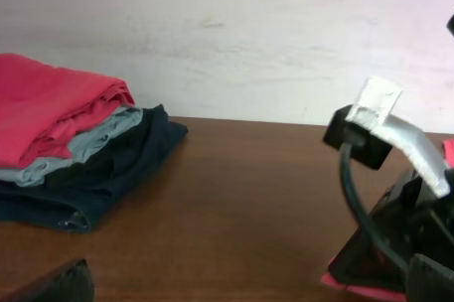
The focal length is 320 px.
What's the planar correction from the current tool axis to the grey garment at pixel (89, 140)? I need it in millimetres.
left 201, down 82
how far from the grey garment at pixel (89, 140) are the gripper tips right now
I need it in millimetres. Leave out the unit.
369
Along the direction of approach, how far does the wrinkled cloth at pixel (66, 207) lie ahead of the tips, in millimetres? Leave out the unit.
210
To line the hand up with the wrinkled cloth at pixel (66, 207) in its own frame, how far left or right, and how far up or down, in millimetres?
left 196, down 121
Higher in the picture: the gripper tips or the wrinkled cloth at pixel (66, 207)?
the wrinkled cloth at pixel (66, 207)
